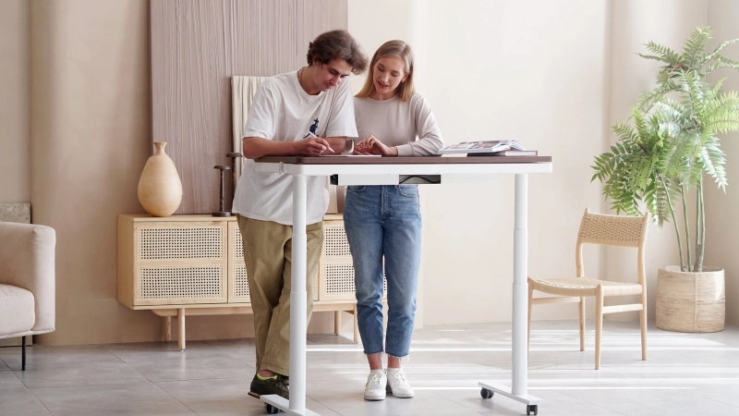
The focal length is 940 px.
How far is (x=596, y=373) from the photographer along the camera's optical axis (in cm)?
457

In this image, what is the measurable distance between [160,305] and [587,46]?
10.7 feet

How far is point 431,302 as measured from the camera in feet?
19.7

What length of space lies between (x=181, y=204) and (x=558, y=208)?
2531 mm

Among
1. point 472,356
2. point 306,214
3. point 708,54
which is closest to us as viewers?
point 306,214

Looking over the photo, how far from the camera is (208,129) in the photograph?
5.25 meters

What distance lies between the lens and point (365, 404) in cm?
382

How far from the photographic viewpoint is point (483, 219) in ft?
20.0

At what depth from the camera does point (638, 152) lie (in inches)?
227

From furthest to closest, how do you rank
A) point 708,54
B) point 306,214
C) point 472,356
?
point 708,54, point 472,356, point 306,214

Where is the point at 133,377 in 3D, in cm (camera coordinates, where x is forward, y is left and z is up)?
(434, 109, -78)

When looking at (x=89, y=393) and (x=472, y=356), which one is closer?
(x=89, y=393)

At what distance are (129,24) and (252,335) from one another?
6.19 feet

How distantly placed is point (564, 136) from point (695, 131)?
875 millimetres

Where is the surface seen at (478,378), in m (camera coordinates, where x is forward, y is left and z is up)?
(4.41, -0.51, -0.80)

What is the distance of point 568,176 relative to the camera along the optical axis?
20.6 ft

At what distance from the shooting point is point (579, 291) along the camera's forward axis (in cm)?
469

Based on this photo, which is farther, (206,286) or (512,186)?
(512,186)

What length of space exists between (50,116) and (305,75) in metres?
2.05

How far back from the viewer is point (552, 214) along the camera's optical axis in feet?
20.5

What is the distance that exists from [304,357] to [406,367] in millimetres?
1347

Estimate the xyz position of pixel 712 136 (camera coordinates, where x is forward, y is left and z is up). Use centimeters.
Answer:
(584, -213, 44)

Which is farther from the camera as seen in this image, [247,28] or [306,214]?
[247,28]
